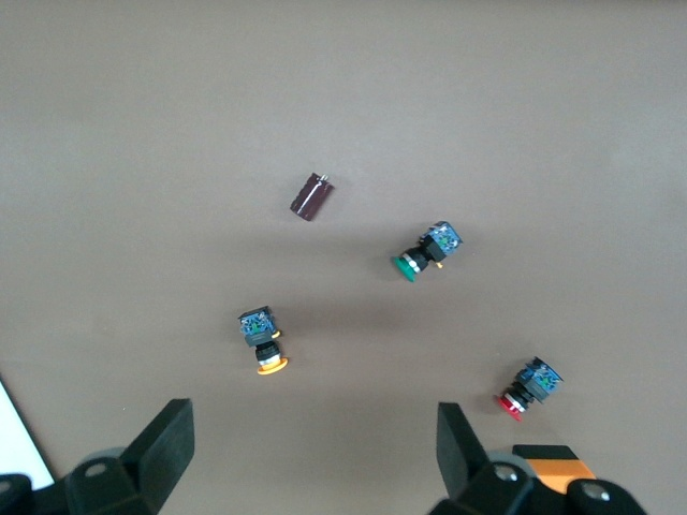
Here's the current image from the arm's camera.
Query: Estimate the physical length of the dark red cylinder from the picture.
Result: Somewhere around 5.3 centimeters.
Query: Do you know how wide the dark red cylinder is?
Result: Best guess: 3.3 centimeters.
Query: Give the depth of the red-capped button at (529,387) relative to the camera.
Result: It's 51.5 centimeters away.
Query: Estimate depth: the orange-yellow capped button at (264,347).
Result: It's 51.3 centimeters away.
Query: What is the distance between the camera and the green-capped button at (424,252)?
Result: Estimated at 49.5 centimeters.
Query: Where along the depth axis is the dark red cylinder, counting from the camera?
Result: I'd say 48.2 centimeters.
